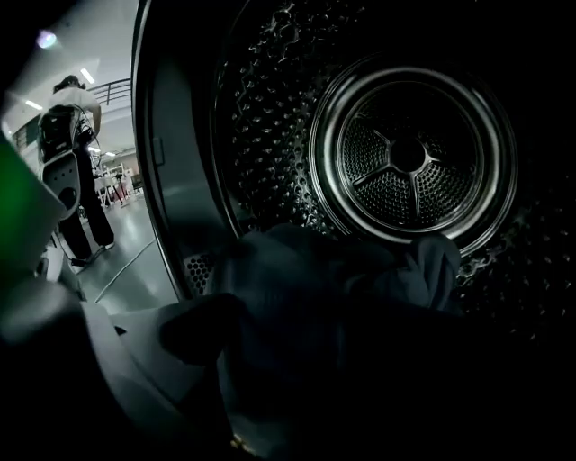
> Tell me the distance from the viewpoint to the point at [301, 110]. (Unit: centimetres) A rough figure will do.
Around 32 centimetres
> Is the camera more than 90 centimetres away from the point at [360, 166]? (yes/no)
No
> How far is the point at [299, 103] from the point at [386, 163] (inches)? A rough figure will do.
Around 12 inches
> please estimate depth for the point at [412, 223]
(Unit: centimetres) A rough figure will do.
Around 30 centimetres
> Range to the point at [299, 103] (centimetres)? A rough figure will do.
Around 30 centimetres
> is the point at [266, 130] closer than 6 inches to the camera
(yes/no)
No
